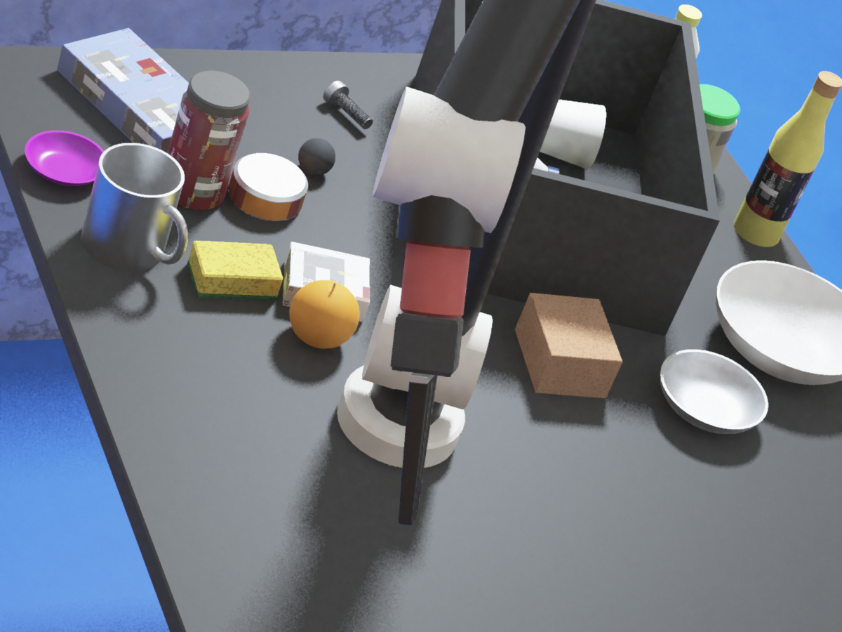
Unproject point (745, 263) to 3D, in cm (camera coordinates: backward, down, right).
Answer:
(-256.1, -6.0, 37.4)

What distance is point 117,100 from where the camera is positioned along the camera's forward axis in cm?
248.7

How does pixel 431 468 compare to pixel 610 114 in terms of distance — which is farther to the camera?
pixel 610 114

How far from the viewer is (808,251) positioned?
4.144 m

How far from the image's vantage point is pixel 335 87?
2.639 metres

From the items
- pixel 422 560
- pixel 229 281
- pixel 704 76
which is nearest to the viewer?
pixel 422 560

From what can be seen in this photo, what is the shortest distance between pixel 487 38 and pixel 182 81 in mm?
754

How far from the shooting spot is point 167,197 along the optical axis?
2.273m

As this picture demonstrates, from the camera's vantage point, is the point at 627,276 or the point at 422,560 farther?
the point at 627,276

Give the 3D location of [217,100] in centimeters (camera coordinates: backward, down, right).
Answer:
(-234.6, -22.7, -21.5)

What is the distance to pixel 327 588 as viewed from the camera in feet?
6.761

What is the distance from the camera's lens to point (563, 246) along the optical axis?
2424 millimetres

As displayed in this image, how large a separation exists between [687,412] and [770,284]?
29.3cm

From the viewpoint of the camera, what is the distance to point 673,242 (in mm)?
2418

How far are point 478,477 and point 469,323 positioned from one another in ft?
0.587

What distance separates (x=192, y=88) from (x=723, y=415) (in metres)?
0.673

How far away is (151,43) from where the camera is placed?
10.008 ft
